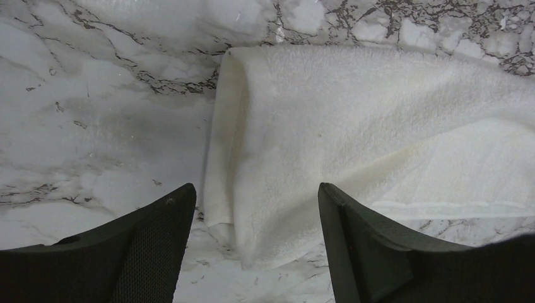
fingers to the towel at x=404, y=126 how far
about 143 mm

